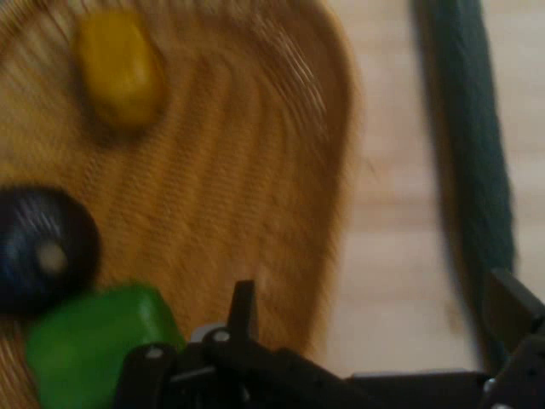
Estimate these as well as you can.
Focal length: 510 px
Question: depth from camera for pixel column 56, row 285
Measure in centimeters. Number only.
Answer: 31.1

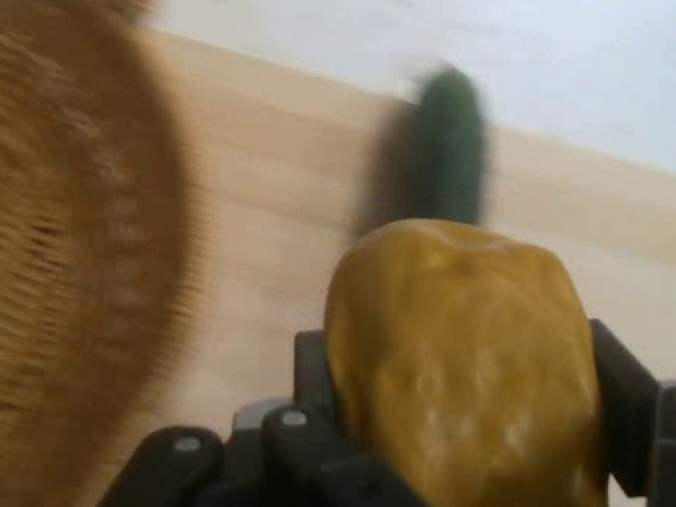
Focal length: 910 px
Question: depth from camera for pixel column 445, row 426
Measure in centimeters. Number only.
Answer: 14.4

